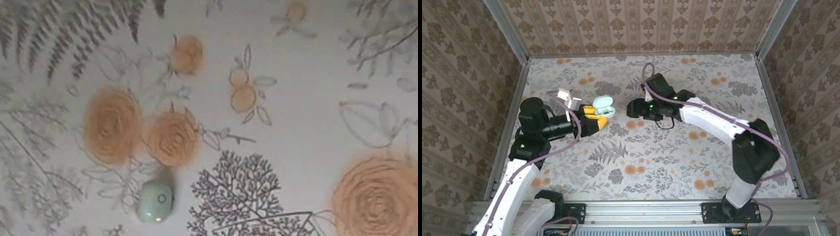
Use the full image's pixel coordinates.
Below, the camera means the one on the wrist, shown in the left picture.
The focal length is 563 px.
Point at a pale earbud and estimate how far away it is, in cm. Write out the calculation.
Position in the image: (155, 198)
Endpoints: (155, 180), (155, 222)
Span in pixels = 222 − 180 = 42 px
Actual span ≈ 2.1 cm
Depth = focal length × actual span / span in pixels = 563 × 2.1 / 42 = 28.1 cm
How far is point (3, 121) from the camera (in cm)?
34.1
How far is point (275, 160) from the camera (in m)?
0.242
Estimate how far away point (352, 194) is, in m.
0.224
